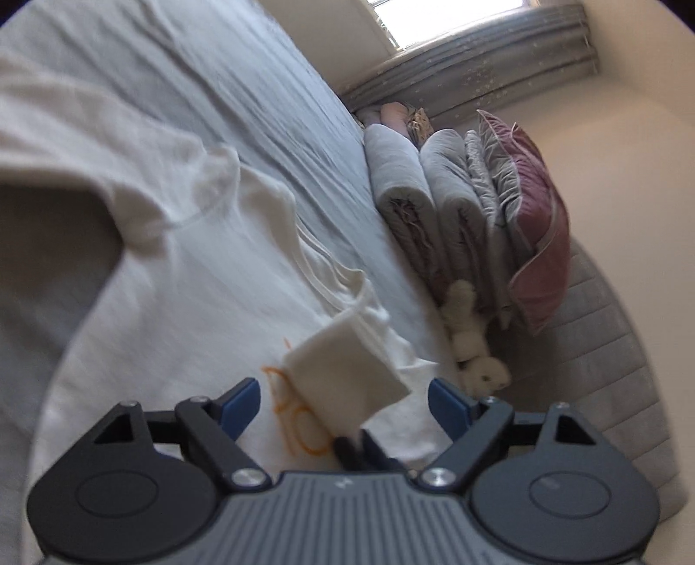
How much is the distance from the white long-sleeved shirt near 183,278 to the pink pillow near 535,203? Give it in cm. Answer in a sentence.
That's roughly 73.8 centimeters.

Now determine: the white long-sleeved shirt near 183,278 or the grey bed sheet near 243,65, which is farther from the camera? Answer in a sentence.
The farther one is the grey bed sheet.

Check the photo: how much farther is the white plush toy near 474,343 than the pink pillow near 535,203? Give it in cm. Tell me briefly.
About 13.7 centimeters.

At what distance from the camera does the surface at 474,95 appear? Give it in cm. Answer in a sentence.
I'd estimate 193.1 centimeters.

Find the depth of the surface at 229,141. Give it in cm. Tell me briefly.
26.3 centimeters, roughly.

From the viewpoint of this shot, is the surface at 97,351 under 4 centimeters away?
No

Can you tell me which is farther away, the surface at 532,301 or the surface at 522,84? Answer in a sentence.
That's the surface at 522,84.

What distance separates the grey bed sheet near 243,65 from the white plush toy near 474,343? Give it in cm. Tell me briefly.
approx 76.8 centimeters

